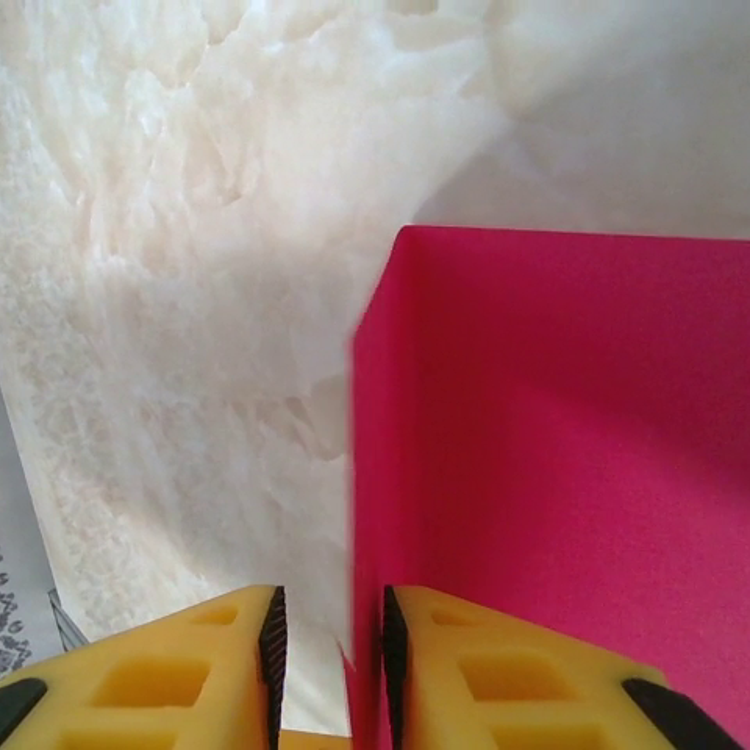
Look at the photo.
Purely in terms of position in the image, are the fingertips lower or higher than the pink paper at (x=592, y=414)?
Lower

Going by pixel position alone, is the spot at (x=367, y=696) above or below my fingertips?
Below

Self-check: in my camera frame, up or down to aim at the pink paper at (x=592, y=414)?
Up

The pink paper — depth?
Approx. 0.112 metres

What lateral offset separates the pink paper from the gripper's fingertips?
0.047 metres right

